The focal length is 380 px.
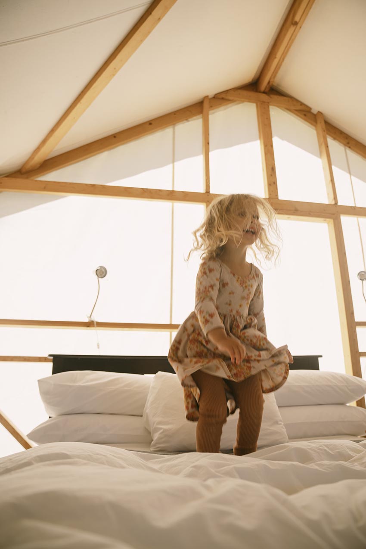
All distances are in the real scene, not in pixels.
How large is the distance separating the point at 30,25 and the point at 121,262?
1822 millimetres

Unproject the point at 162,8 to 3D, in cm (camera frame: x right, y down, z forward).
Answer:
(-14, -179, 255)

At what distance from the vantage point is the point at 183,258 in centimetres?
319

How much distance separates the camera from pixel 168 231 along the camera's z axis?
3.55m

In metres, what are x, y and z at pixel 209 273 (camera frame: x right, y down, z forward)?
(0.10, 0.00, 1.44)

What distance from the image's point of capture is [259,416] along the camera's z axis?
1.25 m

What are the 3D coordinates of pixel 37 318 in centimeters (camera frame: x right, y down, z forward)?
(-121, 36, 314)

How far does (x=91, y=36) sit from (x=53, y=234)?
1.59 m

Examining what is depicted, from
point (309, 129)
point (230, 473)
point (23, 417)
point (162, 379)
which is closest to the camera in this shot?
point (230, 473)

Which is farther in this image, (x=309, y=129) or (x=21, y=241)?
(x=309, y=129)

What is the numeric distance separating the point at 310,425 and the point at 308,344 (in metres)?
1.86

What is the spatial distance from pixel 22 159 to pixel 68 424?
2.56m

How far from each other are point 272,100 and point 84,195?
2395 millimetres

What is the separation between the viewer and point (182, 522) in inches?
13.7

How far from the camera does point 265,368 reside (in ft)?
4.42

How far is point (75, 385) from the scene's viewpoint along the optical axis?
173cm

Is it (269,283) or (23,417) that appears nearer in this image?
(23,417)

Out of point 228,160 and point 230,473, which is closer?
point 230,473

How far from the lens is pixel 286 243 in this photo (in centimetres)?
375

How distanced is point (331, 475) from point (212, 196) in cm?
315

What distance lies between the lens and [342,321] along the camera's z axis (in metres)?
3.55

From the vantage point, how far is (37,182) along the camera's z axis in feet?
11.2

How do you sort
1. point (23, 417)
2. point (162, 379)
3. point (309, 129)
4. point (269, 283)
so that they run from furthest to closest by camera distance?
point (309, 129) → point (269, 283) → point (23, 417) → point (162, 379)
